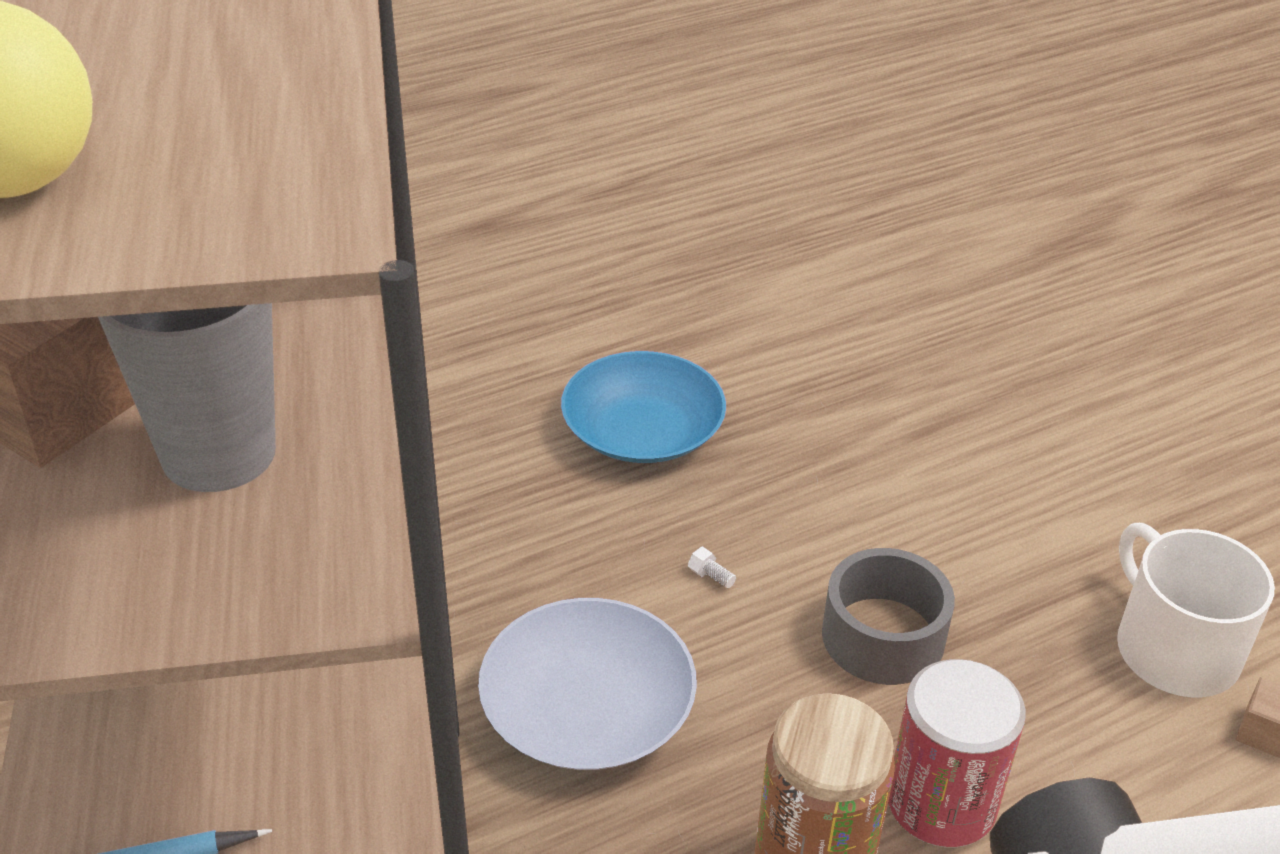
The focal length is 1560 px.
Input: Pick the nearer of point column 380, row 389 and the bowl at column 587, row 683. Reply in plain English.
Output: For point column 380, row 389 versus the bowl at column 587, row 683, closer to the camera is point column 380, row 389.
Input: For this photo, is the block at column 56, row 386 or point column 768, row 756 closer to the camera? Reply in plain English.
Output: When the block at column 56, row 386 and point column 768, row 756 are compared by distance to the camera, the closer is the block at column 56, row 386.
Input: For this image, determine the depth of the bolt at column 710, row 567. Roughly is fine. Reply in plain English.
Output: The bolt at column 710, row 567 has a depth from the camera of 1192 millimetres.
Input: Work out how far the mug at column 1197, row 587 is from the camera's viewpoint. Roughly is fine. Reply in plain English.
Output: From the viewpoint of this photo, the mug at column 1197, row 587 is 1169 millimetres away.
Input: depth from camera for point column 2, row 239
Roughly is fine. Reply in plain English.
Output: The range from the camera to point column 2, row 239 is 531 millimetres.
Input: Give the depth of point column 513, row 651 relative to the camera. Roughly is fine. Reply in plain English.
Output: The camera sees point column 513, row 651 at a depth of 1119 millimetres.
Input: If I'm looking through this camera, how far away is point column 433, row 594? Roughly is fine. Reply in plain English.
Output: The picture puts point column 433, row 594 at a depth of 621 millimetres.
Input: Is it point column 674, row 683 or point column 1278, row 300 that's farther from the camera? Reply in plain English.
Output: Of point column 674, row 683 and point column 1278, row 300, the camera is farther from point column 1278, row 300.
